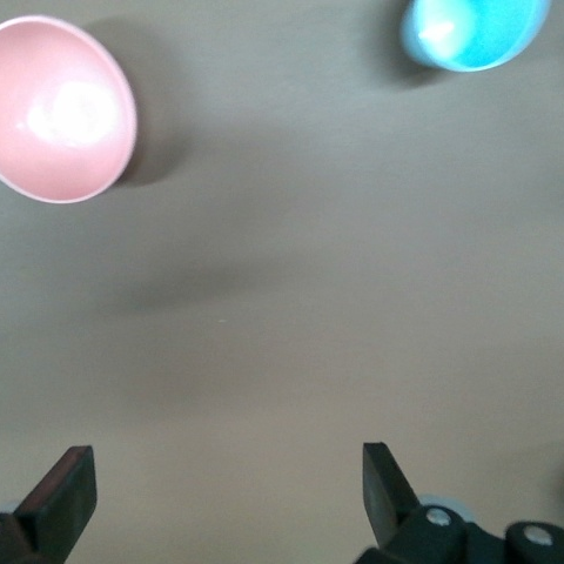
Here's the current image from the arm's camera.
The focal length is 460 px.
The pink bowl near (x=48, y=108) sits 35 centimeters from the gripper's fingertips.
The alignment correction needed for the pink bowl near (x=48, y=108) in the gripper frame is 17 centimeters left and 18 centimeters up.
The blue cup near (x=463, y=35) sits 36 centimeters from the gripper's fingertips.
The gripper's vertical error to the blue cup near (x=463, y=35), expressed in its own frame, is 23 centimeters up.
